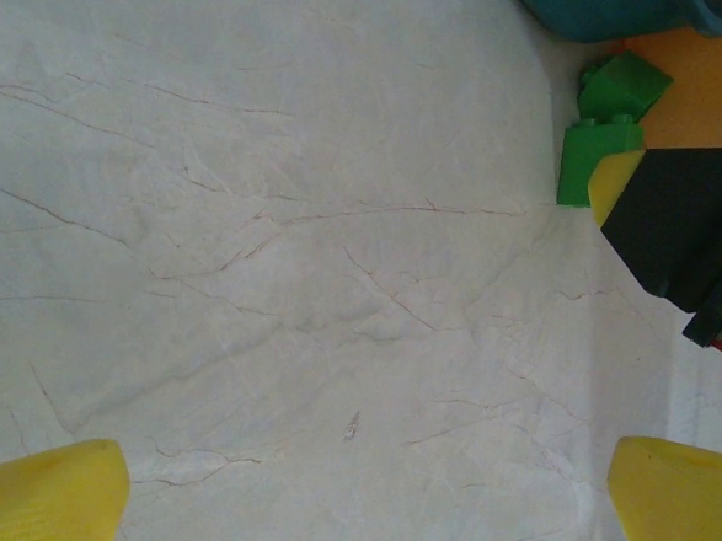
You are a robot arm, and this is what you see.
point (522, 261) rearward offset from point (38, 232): 11.8 centimetres.
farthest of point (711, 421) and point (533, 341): Point (711, 421).
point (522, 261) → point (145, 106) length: 17.7 centimetres.
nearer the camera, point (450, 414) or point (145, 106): Point (145, 106).
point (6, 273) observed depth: 11.4 centimetres.
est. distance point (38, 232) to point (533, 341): 21.9 centimetres.
